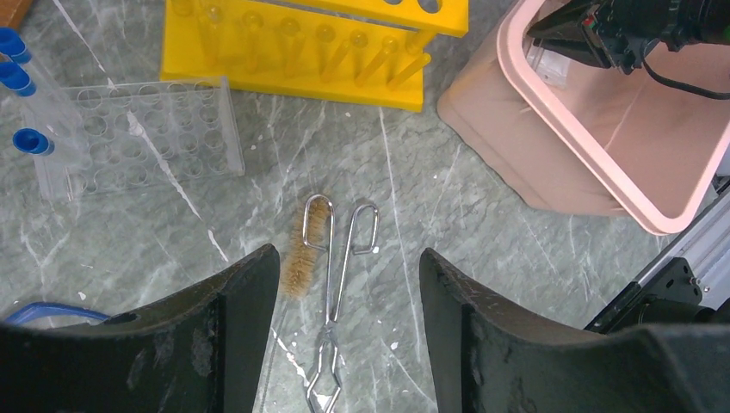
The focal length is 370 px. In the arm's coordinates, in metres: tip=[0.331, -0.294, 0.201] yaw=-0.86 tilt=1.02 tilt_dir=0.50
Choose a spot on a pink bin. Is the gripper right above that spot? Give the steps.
Pink bin: at (589, 171)
Spot straight below the gripper: (288, 247)
Offset right in the image ~ 0.206 m
Offset up in the image ~ 0.059 m
Image right, in the arm's axes = (cos(yaw), sin(yaw)) = (cos(-0.86), sin(-0.86)) = (0.652, -0.758)
Image up, in the arm's axes = (-sin(yaw), cos(yaw)) = (0.758, 0.652)
Move = offset right * image right + offset up * image up = 0.206 * (0.652, -0.758) + 0.059 * (0.758, 0.652) = (0.179, -0.118) m
Goal = tip + move = (0.331, -0.294) + (0.179, -0.118) = (0.510, -0.412) m
Distance to move = sqrt(0.179**2 + (-0.118)**2) = 0.214 m
Lined up (within 0.02 m)? 0.214 >= 0.02, so no
